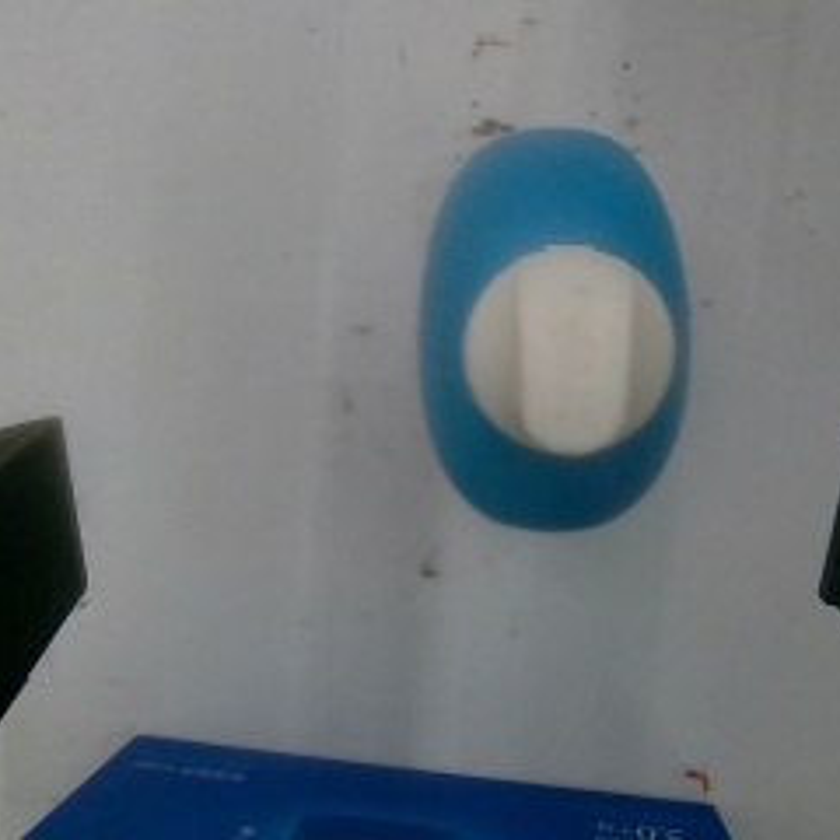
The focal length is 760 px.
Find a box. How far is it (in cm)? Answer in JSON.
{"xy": [176, 789], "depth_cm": 29.1}
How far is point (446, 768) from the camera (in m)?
0.315
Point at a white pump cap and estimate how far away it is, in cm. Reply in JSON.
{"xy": [568, 348], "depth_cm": 11.5}
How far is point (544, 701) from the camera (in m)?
0.308
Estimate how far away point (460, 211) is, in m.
0.152
